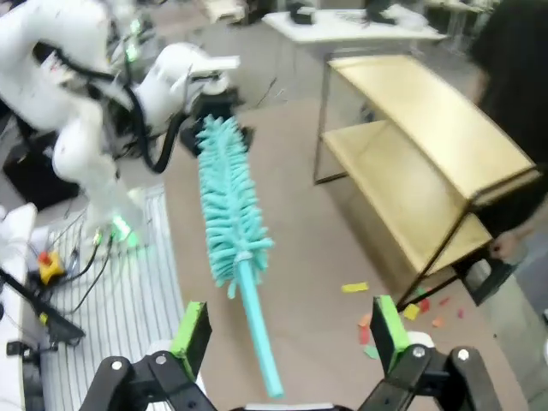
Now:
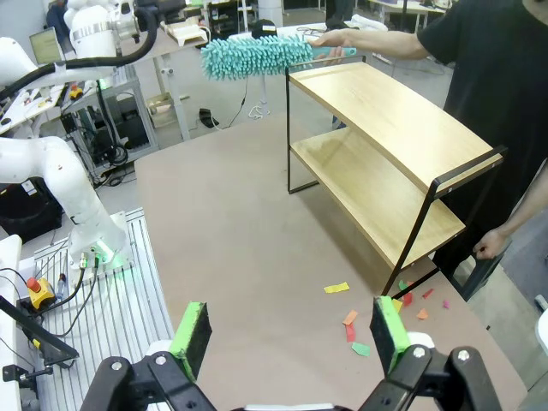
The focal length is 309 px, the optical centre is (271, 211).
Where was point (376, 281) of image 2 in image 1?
[396, 284]
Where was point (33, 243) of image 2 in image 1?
[49, 211]
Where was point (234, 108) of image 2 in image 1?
[262, 88]
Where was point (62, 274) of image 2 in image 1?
[74, 248]
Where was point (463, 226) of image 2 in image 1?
[490, 237]
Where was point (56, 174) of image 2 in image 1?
[72, 147]
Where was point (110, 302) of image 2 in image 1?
[121, 281]
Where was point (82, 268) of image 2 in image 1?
[96, 244]
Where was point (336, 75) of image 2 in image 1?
[375, 67]
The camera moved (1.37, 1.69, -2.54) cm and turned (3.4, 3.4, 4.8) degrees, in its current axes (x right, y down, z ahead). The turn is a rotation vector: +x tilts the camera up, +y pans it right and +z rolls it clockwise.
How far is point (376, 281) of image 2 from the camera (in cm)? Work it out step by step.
Match in image 1: (396, 284)
Lens distortion: too large to triangulate
Depth by eye ~ 65.0 cm
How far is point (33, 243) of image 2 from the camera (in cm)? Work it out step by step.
Match in image 1: (49, 211)
Lens distortion: too large to triangulate
Depth by eye ~ 182.8 cm
